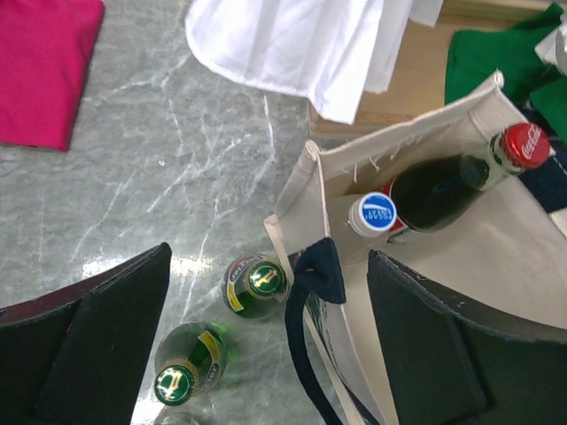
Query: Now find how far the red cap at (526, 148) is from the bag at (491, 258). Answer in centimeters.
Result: 15.7
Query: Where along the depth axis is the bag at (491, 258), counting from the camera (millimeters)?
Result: 318
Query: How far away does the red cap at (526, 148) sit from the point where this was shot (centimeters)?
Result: 19.4
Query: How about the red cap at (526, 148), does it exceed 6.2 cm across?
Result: no
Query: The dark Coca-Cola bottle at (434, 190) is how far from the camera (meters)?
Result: 0.259
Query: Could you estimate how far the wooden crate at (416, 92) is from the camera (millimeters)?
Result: 533
